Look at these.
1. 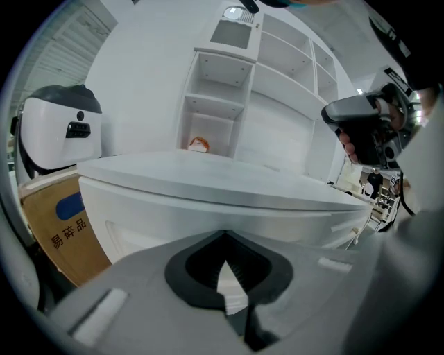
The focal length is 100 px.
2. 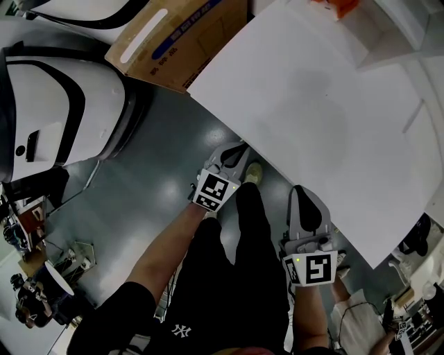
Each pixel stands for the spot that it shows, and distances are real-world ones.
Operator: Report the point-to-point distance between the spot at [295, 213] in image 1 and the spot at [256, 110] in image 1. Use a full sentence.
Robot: The distance from the spot at [295, 213] in image 1 to the spot at [256, 110] in image 1 is 0.710 m.
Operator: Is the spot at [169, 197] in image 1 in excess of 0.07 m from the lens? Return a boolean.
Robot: True
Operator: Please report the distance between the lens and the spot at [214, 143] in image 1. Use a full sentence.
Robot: Relative to the camera, the spot at [214, 143] in image 1 sits at a depth of 0.630 m.
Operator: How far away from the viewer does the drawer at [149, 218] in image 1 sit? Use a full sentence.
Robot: The camera is separated from the drawer at [149, 218] in image 1 by 0.099 m.
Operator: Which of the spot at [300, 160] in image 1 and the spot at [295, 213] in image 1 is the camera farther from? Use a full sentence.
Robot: From the camera's viewpoint, the farther of the spot at [300, 160] in image 1 and the spot at [295, 213] in image 1 is the spot at [300, 160] in image 1.
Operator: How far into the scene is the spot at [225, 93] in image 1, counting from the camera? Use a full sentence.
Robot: Measured from the camera, the spot at [225, 93] in image 1 is 0.551 m away.
